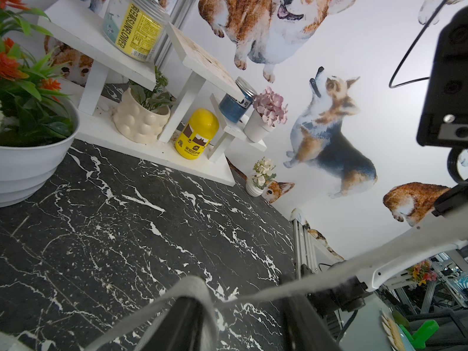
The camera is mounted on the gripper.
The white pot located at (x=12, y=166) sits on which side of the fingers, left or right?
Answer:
left
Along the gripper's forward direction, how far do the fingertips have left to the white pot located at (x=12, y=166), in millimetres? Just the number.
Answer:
110
